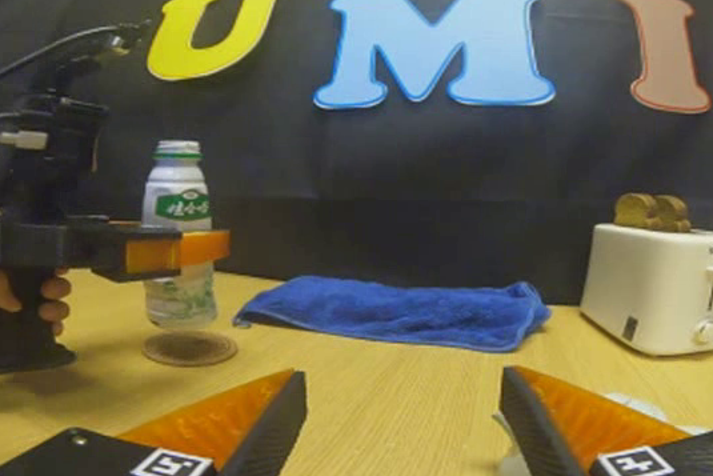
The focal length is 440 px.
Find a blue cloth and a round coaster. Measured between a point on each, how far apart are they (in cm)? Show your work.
Blue cloth: at (479, 320), depth ≈ 44.6 cm
Round coaster: at (177, 347), depth ≈ 37.6 cm
Difference across the image ≈ 29.7 cm
Depth difference = 44.6 − 37.6 = 7.0 cm
Distance = √(difference across the image² + depth difference²) = √(29.7² + 7.0²) = 30.5 cm
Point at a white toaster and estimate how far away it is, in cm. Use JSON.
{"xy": [669, 276], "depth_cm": 33.4}
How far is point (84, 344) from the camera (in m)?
0.356
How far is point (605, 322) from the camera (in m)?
0.463
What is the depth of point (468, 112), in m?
0.562
